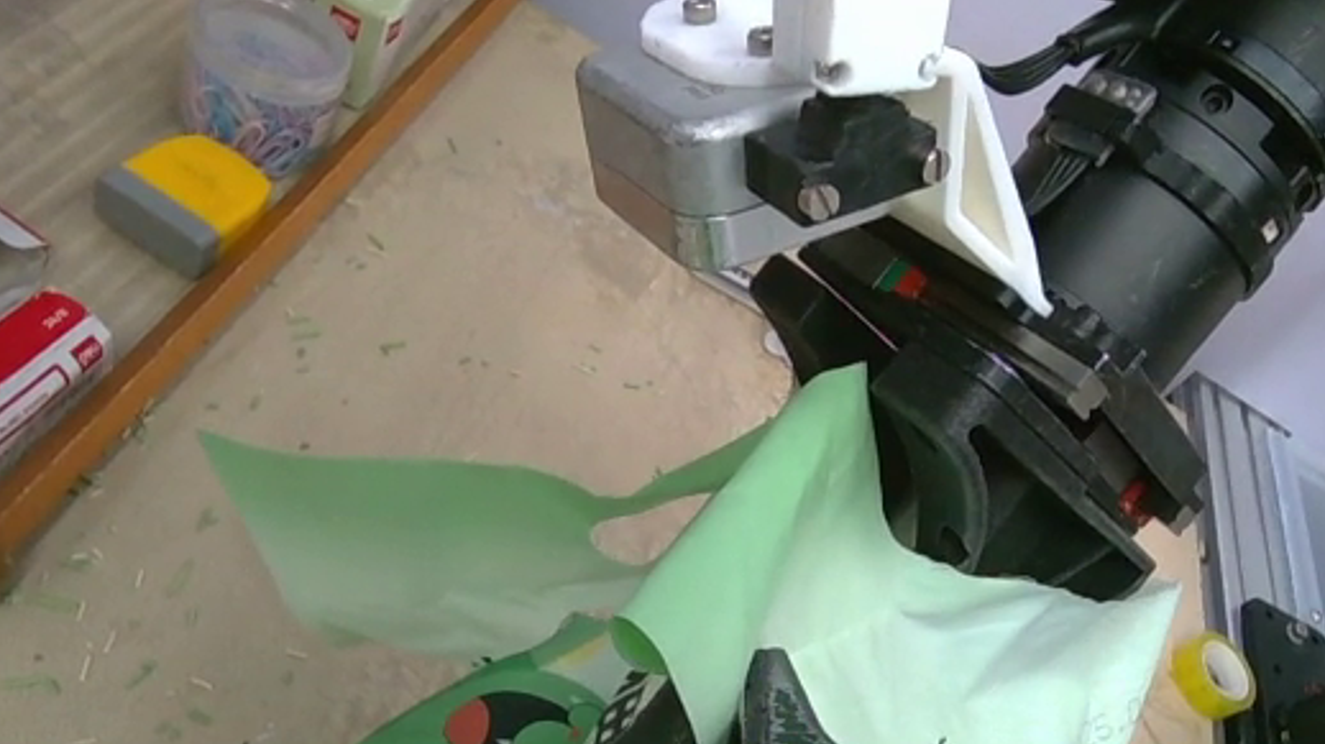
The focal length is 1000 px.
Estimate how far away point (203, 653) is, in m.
0.32
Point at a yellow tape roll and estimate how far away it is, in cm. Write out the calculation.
Position in the image: (1213, 673)
Edges: (1190, 642), (1237, 712)
Apparent span = √((1237 − 1190)² + (712 − 642)²) = 84 px
True span ≈ 4.5 cm
Depth = focal length × true span ÷ apparent span = 1000 × 4.5 ÷ 84 = 53.6 cm
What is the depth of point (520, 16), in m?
0.58
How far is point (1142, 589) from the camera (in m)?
0.25
